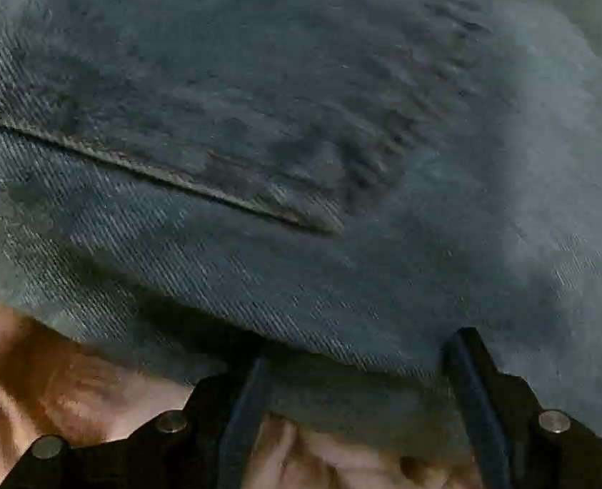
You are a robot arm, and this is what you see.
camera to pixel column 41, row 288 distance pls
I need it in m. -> 0.091 m
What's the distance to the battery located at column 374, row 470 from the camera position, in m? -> This image doesn't seem to have a battery in it.
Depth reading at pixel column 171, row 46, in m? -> 0.083 m
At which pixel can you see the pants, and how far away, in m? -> column 356, row 37, 0.096 m
